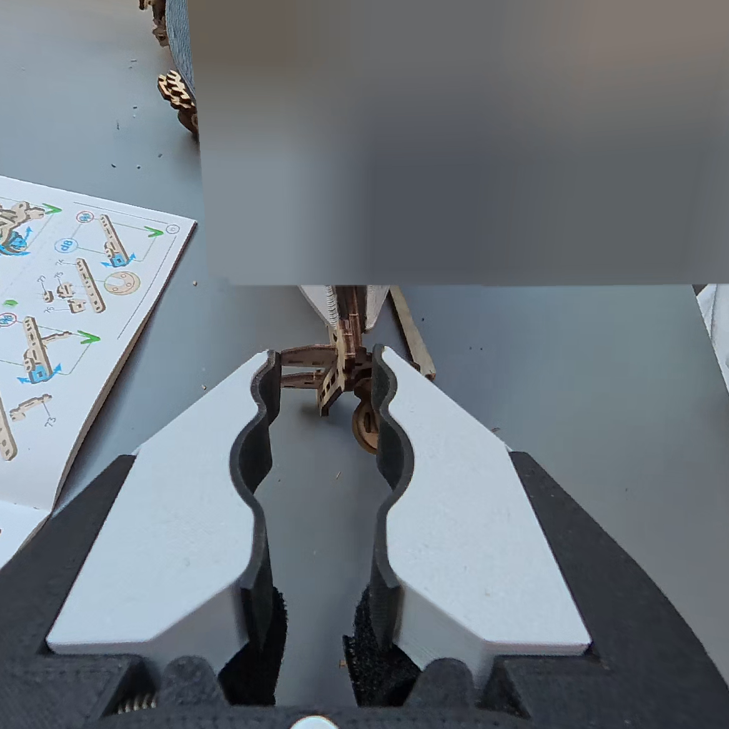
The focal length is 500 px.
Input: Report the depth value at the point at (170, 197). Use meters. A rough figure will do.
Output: 0.26 m
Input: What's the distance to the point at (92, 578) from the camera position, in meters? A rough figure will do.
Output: 0.07 m
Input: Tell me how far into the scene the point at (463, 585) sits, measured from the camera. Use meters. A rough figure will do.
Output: 0.07 m
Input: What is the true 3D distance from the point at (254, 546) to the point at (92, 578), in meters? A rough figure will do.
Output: 0.02 m
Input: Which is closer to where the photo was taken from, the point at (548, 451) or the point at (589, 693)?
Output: the point at (589, 693)
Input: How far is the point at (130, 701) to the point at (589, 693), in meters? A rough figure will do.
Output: 0.05 m
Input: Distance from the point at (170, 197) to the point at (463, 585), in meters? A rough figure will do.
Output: 0.25 m
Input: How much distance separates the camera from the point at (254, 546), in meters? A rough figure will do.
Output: 0.07 m
